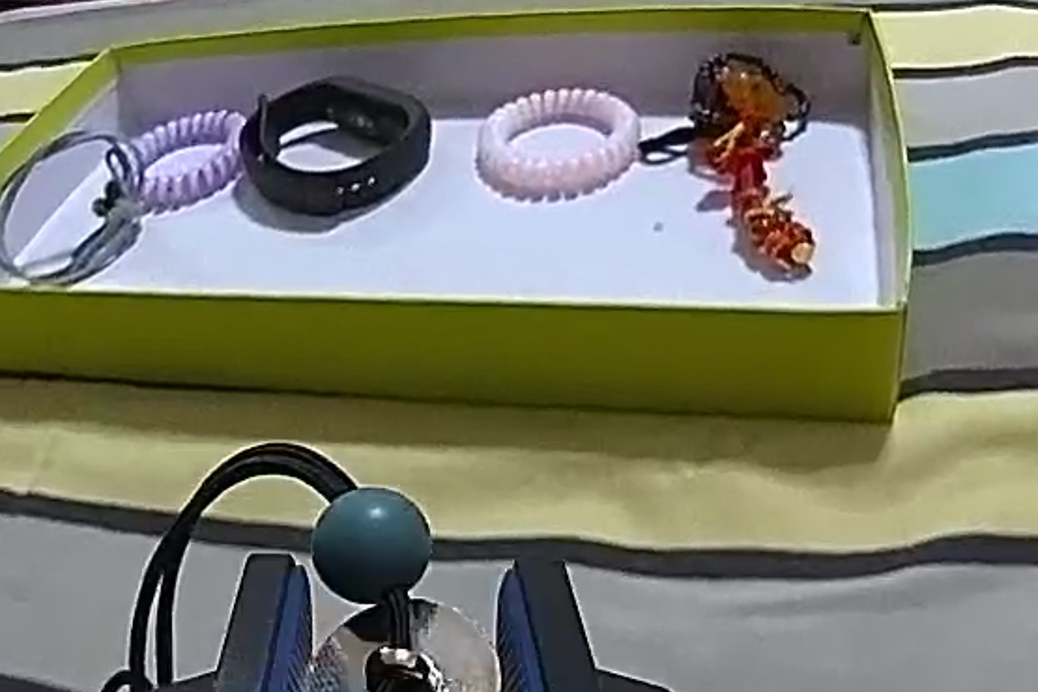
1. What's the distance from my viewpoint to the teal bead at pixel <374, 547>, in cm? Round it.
The camera is 13 centimeters from the teal bead at pixel <374, 547>.
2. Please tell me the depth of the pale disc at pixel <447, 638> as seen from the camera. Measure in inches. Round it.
Maybe 5 inches.
